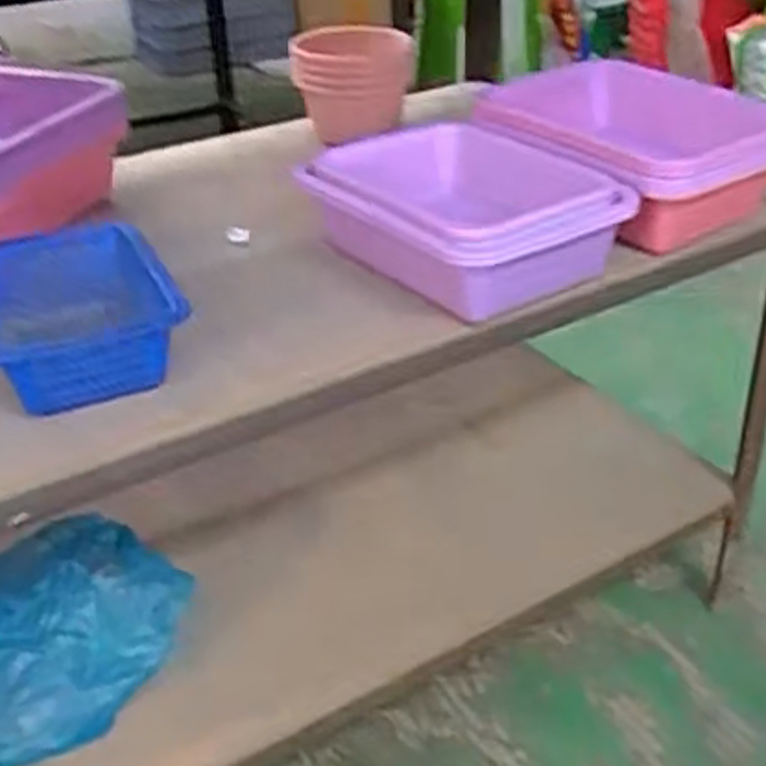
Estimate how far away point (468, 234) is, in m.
1.008
